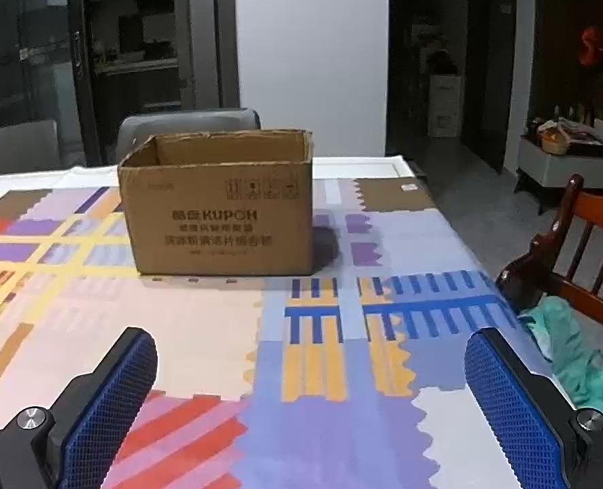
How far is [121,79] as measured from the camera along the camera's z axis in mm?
3322

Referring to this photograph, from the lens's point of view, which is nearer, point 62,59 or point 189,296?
point 189,296

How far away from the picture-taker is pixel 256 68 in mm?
1526

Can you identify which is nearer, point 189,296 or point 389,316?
point 389,316

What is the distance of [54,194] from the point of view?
0.801 m

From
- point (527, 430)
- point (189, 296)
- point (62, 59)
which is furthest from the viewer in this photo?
point (62, 59)

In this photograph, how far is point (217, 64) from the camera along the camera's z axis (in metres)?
1.592

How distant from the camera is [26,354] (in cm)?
38.8

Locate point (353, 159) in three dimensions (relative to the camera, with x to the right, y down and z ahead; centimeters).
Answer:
(11.8, -19.2, 93.1)

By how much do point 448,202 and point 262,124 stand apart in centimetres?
132.8

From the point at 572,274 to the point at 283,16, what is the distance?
1.337 metres

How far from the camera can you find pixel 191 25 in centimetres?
162.7

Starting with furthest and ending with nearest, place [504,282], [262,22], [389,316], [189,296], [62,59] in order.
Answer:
[62,59] > [262,22] > [504,282] > [189,296] > [389,316]

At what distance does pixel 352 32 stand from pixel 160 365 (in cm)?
145.1

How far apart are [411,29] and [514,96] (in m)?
1.663

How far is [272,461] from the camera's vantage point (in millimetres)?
300

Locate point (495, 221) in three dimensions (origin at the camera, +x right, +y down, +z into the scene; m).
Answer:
(1.082, -0.114, 2.172)

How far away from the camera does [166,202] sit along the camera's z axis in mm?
474

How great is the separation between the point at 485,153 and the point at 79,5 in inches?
118.25

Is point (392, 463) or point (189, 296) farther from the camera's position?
point (189, 296)

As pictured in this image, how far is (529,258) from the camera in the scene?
61.7 centimetres

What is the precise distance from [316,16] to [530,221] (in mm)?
1641

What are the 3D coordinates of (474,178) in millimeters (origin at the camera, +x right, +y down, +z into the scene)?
(1223, -449, 2760)
